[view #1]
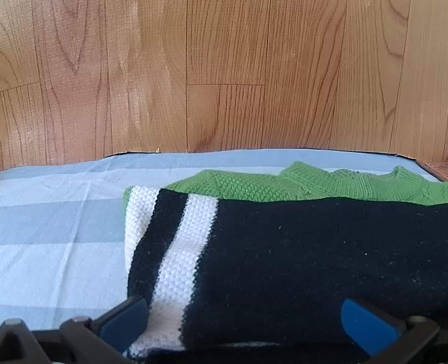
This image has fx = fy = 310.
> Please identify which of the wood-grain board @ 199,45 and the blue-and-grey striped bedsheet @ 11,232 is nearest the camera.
blue-and-grey striped bedsheet
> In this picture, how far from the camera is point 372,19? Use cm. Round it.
30
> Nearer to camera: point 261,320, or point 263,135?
point 261,320
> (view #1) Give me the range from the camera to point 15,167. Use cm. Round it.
32
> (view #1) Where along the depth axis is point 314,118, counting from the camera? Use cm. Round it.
35
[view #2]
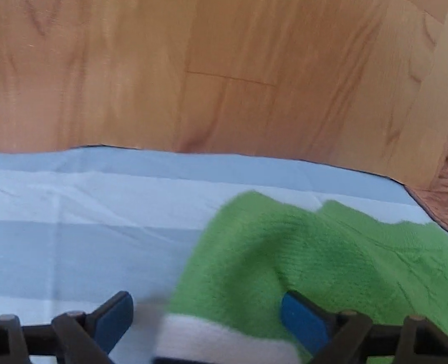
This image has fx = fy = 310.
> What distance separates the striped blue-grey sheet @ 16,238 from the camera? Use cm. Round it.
16
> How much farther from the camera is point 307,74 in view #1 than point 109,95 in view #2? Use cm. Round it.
9
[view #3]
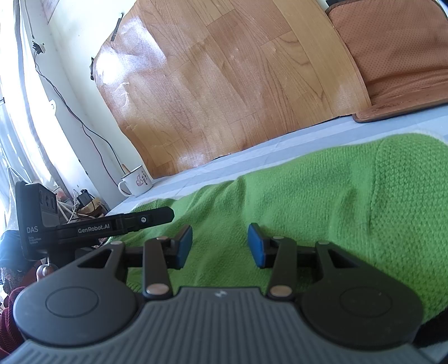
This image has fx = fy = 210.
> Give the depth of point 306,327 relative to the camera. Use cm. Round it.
4
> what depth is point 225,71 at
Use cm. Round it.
37
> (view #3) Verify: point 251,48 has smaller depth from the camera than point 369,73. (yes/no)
no
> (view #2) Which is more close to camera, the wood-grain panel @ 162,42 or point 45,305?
point 45,305
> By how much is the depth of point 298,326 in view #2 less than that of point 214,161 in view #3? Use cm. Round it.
39
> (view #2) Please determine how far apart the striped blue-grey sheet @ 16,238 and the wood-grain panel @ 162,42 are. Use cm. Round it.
18
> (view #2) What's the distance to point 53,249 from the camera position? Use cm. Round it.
16
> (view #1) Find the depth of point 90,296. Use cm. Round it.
16
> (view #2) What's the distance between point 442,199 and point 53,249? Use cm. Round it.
44
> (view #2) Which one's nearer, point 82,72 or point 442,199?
point 82,72
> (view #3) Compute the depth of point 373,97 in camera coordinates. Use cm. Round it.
26
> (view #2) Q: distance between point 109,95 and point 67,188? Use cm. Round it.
9
